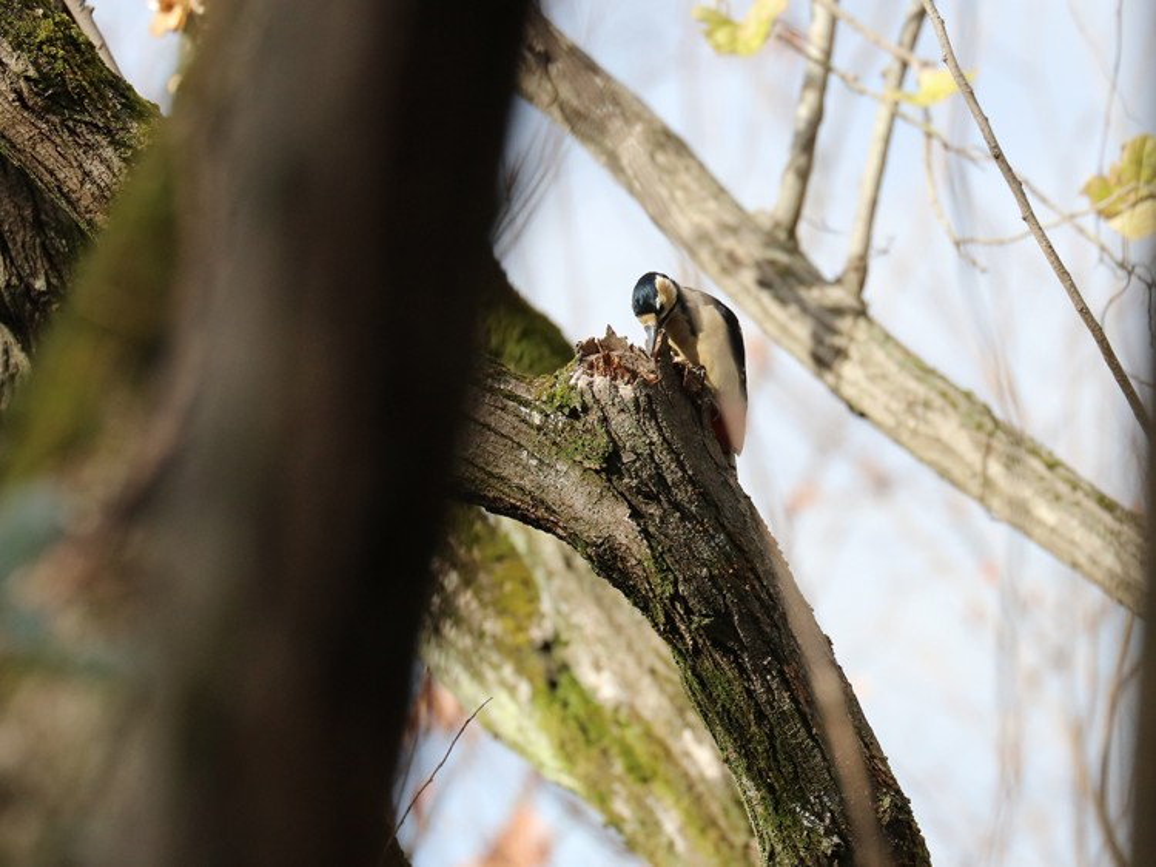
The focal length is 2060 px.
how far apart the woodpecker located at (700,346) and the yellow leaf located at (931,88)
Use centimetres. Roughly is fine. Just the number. 26
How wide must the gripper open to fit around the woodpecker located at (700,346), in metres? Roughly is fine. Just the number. 0.07
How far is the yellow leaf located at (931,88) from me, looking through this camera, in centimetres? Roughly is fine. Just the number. 136
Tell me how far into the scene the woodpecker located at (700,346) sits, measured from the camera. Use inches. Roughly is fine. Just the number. 59
